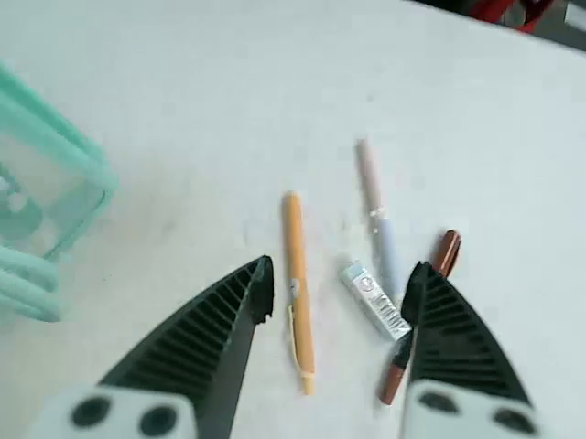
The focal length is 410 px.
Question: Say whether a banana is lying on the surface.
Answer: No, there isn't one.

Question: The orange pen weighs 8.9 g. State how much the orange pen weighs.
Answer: The orange pen weighs 8.9 g.

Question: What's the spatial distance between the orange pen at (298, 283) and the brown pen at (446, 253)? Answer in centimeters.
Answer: 12.3 cm

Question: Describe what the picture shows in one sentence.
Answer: Black gripper fingers reach over a white surface holding a few pens, a small whitish block and a teal-edged container.

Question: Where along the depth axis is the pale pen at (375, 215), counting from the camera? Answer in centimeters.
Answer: 33.5 cm

